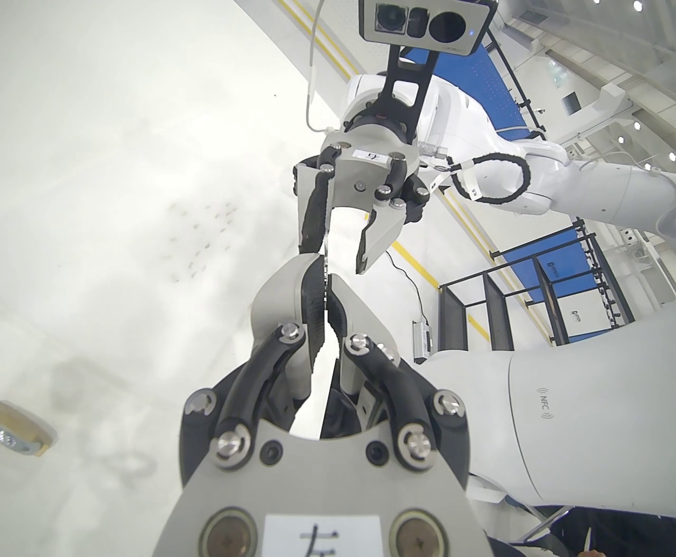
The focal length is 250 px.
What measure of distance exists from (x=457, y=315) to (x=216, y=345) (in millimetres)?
2348

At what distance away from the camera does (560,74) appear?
3.552 m

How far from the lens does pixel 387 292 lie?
1.737m

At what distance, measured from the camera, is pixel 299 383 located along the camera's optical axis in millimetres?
92

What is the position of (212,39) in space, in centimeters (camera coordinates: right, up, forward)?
(-18.8, 38.5, 38.0)

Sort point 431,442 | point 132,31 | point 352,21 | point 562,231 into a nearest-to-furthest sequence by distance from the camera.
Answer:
point 431,442 < point 132,31 < point 352,21 < point 562,231

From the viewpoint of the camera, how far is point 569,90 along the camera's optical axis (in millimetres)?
3526

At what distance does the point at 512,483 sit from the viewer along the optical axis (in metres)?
0.319

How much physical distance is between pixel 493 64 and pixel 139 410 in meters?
3.275

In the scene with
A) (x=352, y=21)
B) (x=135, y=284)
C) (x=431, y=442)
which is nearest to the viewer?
(x=431, y=442)

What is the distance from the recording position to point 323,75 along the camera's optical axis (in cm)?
217.5

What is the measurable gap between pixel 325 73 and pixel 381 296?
6.776 ft

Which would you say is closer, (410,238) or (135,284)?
(135,284)

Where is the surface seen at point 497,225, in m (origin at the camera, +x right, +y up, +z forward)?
(2.569, 0.804, 3.771)

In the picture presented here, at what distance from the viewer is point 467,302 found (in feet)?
8.447

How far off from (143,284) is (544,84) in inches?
233.85

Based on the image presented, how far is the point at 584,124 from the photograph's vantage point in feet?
10.888

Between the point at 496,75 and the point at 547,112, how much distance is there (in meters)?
2.577

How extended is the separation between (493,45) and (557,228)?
2.693 m

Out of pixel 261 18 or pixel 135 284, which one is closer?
pixel 135 284

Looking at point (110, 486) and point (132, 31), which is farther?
point (132, 31)

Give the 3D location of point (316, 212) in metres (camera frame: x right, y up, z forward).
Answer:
(-0.006, 0.036, 0.137)

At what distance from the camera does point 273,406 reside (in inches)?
3.08
